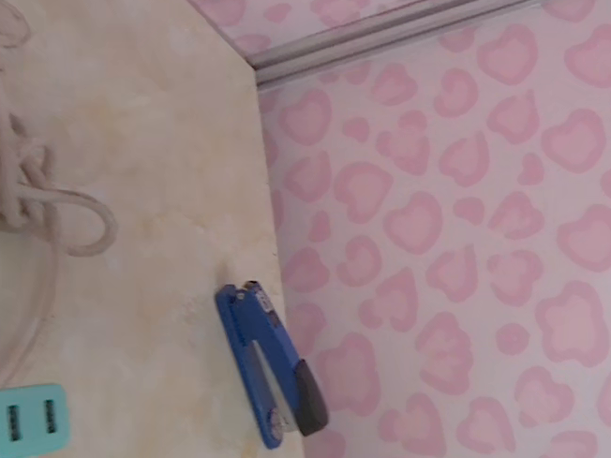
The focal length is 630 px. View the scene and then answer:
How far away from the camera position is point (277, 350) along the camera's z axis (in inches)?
22.77

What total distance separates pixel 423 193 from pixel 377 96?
13.3 centimetres

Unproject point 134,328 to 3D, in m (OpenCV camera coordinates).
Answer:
(-0.115, 0.066, 0.466)

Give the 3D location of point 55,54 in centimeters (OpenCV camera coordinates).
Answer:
(-16.2, -10.9, 46.2)

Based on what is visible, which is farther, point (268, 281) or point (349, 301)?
point (349, 301)

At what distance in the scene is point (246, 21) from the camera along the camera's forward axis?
30.07 inches

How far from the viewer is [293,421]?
1.967ft

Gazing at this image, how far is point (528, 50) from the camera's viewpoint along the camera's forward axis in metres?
0.726

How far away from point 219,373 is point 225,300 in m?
0.061

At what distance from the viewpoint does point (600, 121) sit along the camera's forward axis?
67.9cm

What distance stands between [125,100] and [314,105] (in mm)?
337

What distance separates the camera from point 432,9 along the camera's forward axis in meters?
0.748

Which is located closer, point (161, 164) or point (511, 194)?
point (161, 164)

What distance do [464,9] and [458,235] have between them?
254 mm

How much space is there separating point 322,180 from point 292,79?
134mm

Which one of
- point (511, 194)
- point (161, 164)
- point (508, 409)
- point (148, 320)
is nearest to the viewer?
point (148, 320)

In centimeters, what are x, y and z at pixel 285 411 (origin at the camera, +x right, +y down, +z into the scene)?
(-1.5, 16.3, 60.6)

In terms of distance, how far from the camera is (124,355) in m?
0.449

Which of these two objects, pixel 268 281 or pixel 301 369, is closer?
pixel 301 369

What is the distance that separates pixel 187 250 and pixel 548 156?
16.28 inches

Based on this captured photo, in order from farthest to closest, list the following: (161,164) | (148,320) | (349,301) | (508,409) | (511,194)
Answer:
1. (349,301)
2. (511,194)
3. (508,409)
4. (161,164)
5. (148,320)

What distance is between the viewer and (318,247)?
785 millimetres

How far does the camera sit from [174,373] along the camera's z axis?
1.632ft
